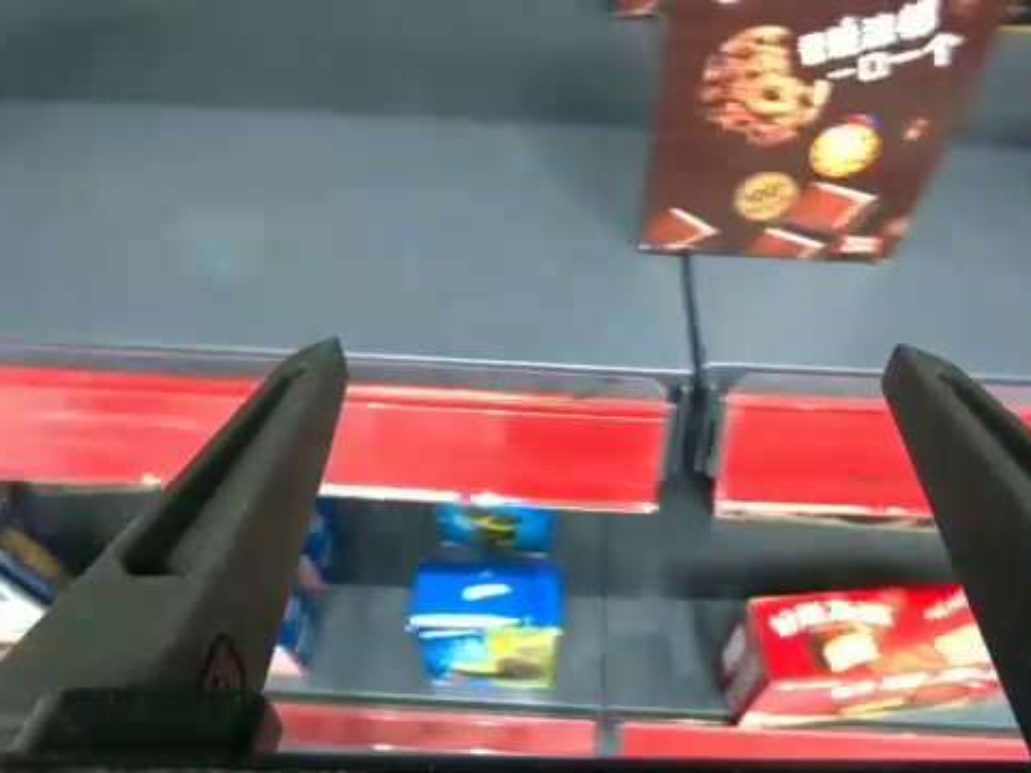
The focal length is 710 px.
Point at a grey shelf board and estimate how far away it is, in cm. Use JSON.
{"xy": [1010, 288], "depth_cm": 24.1}
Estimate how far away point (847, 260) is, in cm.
24.6
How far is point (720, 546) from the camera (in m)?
0.610
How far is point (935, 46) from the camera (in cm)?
18.7
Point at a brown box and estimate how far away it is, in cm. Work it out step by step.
Location: (815, 93)
Edge pixels: (656, 129), (952, 129)
Size in pixels = 952 - 656 = 296 px
Actual size ~ 8.7 cm
Distance = focal length * actual size / size in pixels = 710 * 8.7 / 296 = 20.9 cm
